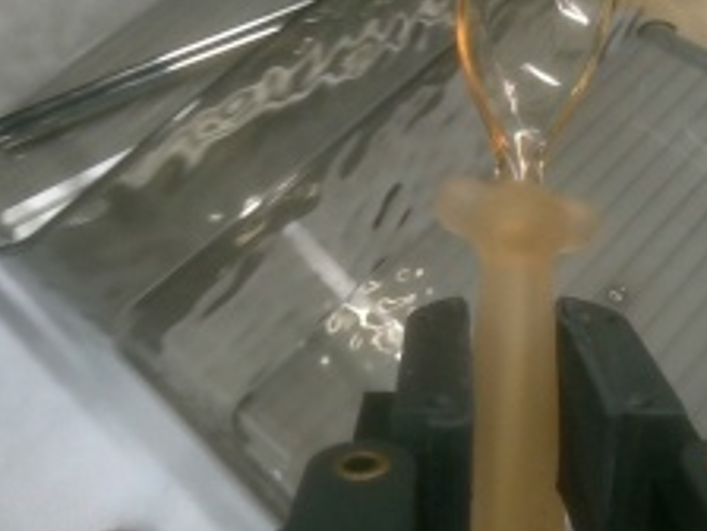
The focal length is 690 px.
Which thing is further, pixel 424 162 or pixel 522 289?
pixel 424 162

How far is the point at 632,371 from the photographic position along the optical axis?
2.96 inches

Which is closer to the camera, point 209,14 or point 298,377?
point 298,377

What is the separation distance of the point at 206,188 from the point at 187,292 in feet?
0.186

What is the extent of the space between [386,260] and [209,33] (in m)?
0.160

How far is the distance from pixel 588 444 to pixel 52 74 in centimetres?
34.1

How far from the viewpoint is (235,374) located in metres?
0.235

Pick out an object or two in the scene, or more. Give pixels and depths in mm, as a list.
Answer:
- spoon [516, 402]: 81 mm

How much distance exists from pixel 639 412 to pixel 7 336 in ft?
0.880

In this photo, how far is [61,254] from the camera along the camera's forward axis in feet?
0.698

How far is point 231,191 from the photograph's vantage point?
0.815 feet

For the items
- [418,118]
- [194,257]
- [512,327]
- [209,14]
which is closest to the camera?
[512,327]

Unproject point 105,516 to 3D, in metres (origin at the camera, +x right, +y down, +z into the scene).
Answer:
(-0.082, 0.084, 0.238)

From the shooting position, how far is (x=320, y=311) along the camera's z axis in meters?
0.250

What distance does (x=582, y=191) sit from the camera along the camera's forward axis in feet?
0.869

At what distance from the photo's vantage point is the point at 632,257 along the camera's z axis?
24.7cm

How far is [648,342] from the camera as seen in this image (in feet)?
0.753

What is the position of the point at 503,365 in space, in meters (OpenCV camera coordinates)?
(0.018, 0.012, 0.081)
